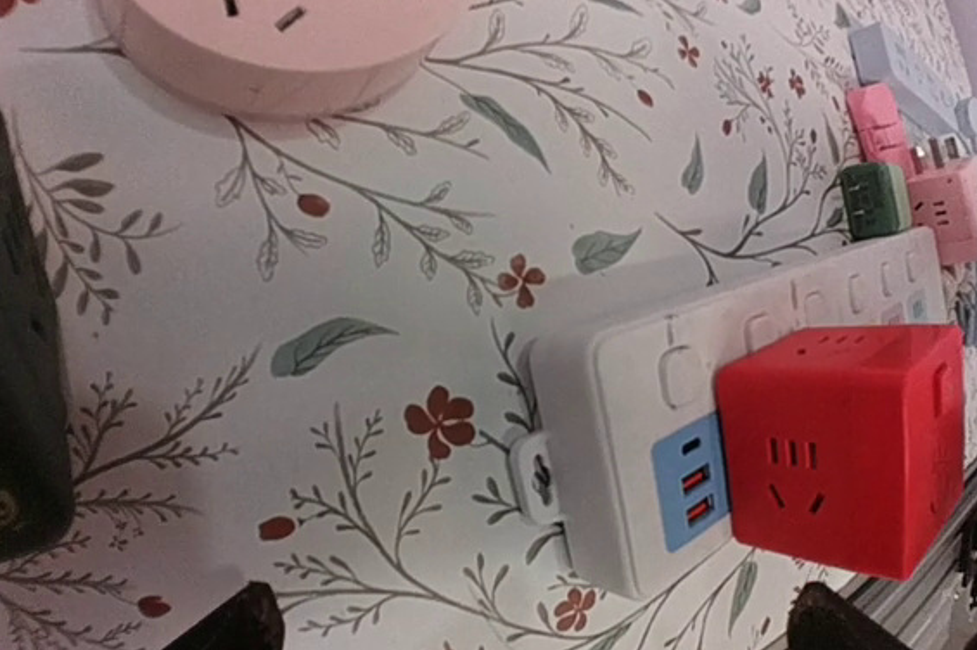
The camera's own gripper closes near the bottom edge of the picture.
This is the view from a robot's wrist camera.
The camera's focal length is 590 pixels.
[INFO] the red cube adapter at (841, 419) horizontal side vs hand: Right
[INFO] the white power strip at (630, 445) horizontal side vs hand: Right
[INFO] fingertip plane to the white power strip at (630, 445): 6 cm
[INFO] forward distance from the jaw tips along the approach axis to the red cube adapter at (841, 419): 5 cm
